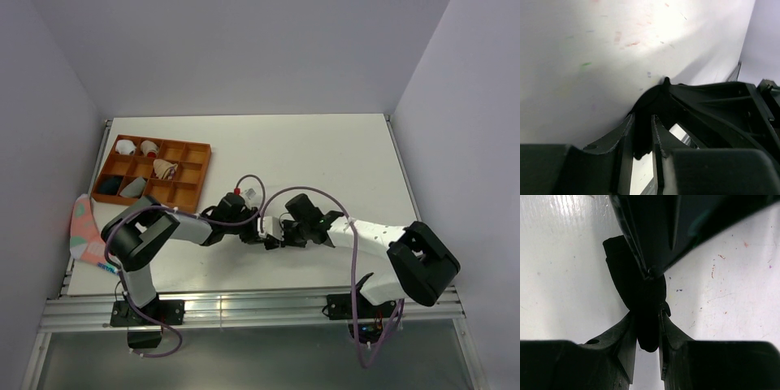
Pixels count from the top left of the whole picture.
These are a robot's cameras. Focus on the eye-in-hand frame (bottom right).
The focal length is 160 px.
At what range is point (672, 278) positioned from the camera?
151 millimetres

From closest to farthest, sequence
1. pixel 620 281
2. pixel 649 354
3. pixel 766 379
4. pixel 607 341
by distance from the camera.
pixel 766 379 < pixel 607 341 < pixel 620 281 < pixel 649 354

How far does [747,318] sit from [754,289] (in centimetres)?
3.6

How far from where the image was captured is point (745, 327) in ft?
0.621

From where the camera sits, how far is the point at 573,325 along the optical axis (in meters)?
0.146

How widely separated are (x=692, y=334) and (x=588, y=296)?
115 millimetres

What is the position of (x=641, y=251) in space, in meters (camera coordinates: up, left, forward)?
(0.022, 0.007, 0.089)

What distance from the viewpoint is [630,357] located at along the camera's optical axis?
9.4 cm

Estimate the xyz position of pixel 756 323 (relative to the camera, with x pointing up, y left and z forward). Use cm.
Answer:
(-3.8, -12.4, 19.1)

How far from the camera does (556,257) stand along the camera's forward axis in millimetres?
126

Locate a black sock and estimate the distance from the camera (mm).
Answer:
(640, 291), 119 mm

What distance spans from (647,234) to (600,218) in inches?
2.55

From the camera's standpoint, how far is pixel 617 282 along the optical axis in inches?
4.73

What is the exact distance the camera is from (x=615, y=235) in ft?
0.425

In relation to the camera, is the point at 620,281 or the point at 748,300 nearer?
the point at 620,281

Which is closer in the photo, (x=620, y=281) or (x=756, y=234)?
(x=620, y=281)

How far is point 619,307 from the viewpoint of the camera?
0.491 feet

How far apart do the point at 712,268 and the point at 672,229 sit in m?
0.090
